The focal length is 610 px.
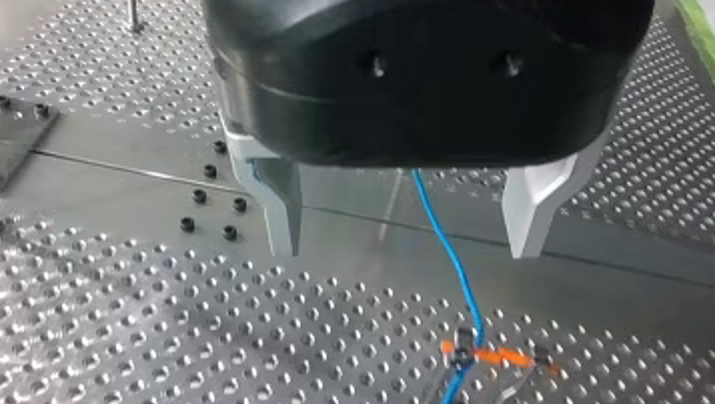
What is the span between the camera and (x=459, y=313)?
0.427 meters

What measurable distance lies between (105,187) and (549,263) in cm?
34.4

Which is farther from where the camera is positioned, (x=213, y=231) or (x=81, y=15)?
(x=81, y=15)

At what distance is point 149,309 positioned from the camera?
0.386 m

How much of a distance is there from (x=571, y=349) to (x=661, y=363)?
0.066 metres

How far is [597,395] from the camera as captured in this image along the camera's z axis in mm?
399

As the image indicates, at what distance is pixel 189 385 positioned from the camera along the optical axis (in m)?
0.353

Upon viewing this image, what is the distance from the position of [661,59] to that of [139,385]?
73.1 cm

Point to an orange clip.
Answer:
(493, 357)

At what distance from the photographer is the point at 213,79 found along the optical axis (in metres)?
0.569

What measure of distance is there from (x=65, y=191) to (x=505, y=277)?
1.082 feet

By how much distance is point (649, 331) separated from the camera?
1.470 feet

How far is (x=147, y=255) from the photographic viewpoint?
41.3 cm

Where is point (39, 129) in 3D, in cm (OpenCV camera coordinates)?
(-24.7, -5.7, 47.6)

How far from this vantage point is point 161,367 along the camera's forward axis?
357 mm

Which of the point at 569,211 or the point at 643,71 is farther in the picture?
the point at 643,71

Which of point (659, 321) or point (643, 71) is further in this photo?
point (643, 71)

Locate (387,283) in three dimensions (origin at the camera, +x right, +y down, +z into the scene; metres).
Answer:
(0.022, 0.058, 0.435)

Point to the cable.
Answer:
[455, 261]
